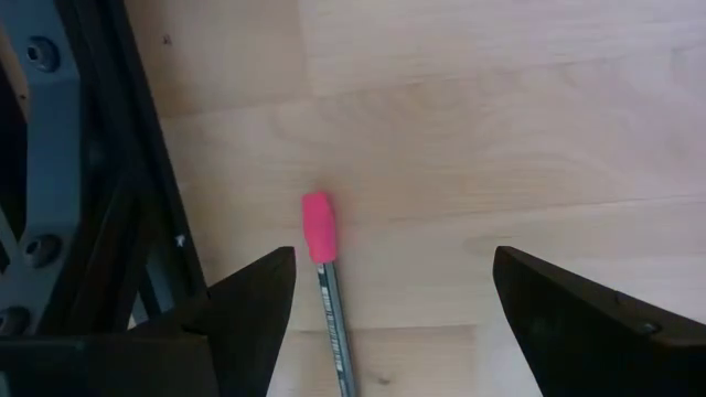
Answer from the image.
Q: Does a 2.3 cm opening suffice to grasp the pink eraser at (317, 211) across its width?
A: Yes.
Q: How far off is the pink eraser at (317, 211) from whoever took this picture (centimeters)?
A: 13.0
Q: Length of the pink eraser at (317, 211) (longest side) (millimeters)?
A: 26
